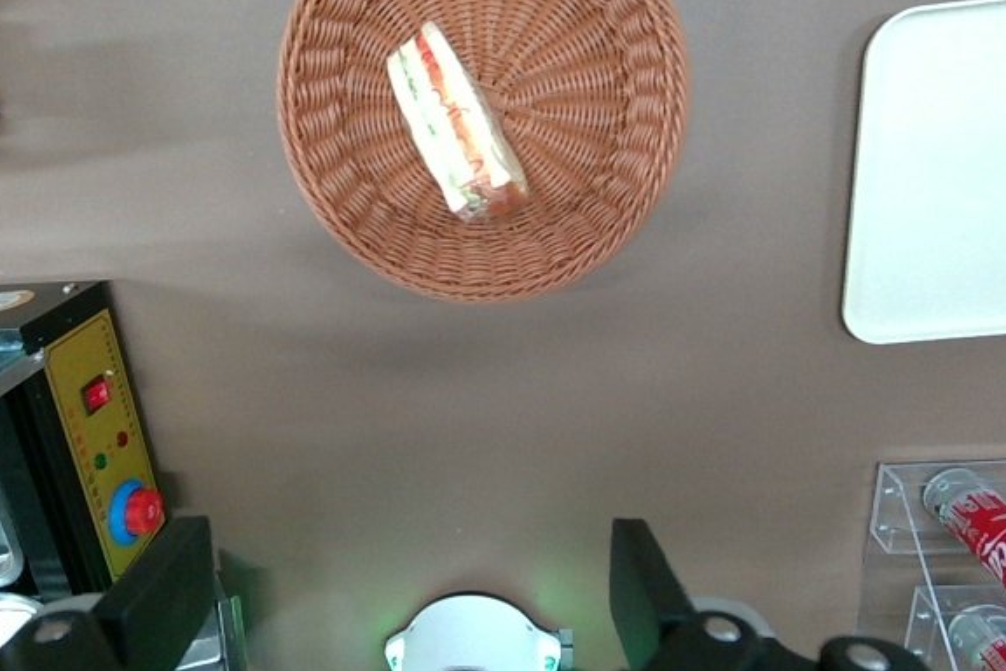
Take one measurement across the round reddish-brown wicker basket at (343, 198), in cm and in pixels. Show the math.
Physical span ≈ 28.9 cm
Edge pixels: (278, 92), (687, 92)
Span in pixels = 687 - 278 = 409 px
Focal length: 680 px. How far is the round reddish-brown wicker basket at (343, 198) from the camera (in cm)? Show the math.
Distance = focal length × physical span / span in pixels = 680 × 28.9 / 409 = 48.0 cm
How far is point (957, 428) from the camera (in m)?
0.61
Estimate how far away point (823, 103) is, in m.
0.52
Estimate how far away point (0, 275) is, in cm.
61.0
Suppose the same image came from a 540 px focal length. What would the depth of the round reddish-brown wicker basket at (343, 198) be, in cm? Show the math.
Distance = focal length × physical span / span in pixels = 540 × 28.9 / 409 = 38.2 cm
